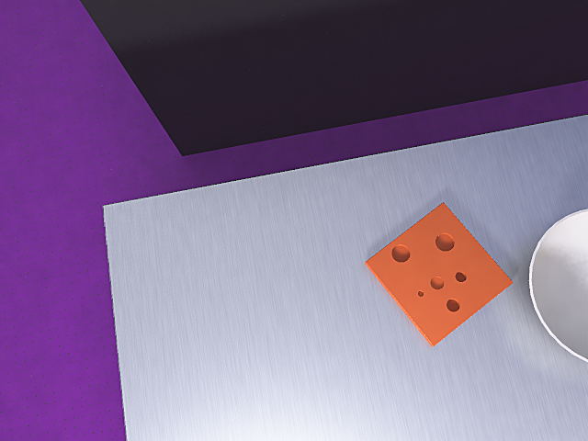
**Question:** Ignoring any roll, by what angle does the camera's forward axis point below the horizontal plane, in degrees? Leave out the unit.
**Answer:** 75

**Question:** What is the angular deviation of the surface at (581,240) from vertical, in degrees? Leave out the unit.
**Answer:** 53

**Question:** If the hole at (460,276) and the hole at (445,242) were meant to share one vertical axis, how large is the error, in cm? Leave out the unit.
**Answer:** 5

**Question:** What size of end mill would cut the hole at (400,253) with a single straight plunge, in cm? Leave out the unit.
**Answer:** 2

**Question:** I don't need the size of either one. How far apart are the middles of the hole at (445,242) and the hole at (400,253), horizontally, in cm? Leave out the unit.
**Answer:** 6

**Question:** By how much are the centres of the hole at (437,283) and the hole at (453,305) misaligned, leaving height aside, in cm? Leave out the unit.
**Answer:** 3

